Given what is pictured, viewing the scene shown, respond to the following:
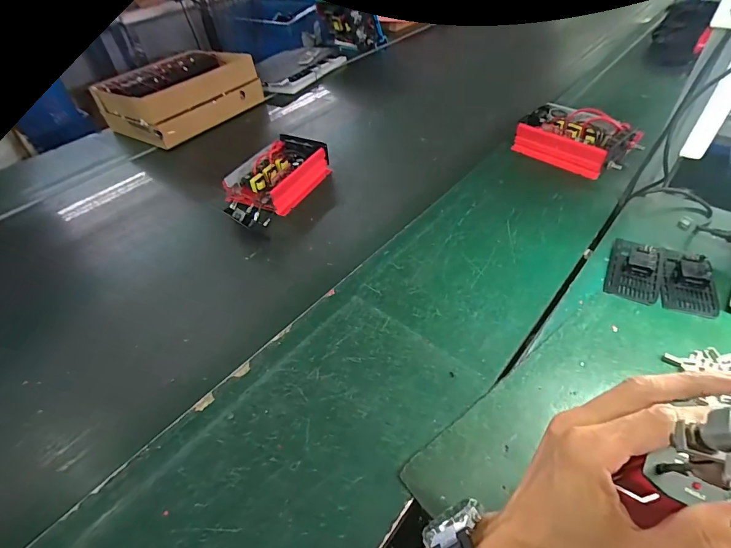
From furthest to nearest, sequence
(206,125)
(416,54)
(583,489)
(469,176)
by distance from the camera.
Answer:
(416,54), (206,125), (469,176), (583,489)

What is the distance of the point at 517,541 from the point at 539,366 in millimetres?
315

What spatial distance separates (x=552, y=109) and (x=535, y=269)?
1.637 feet

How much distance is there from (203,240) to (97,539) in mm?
726

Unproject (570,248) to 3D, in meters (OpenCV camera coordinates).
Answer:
(0.356, -0.044, 0.668)

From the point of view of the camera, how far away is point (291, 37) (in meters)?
1.478

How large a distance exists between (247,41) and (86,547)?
147.1 cm

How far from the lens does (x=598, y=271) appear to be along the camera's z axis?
0.624 meters

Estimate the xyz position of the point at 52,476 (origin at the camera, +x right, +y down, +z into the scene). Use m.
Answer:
(-0.408, 0.264, 0.503)

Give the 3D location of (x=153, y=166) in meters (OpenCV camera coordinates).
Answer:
(-0.529, -0.269, 0.965)

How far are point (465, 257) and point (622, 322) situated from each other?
9.73 inches

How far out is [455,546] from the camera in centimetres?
24.8

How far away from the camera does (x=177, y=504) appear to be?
43.2 centimetres

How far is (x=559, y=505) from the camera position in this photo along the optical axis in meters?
0.222

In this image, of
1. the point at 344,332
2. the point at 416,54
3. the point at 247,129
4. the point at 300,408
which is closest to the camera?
the point at 300,408

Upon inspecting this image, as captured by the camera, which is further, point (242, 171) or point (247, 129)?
point (247, 129)

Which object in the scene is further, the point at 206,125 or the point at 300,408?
the point at 206,125

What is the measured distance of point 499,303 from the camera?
594 mm

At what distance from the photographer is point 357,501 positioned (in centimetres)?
42.0

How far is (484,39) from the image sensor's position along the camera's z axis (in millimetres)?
1655

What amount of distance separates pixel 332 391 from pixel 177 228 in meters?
0.623

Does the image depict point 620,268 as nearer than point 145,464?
No

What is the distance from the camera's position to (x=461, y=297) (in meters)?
0.612
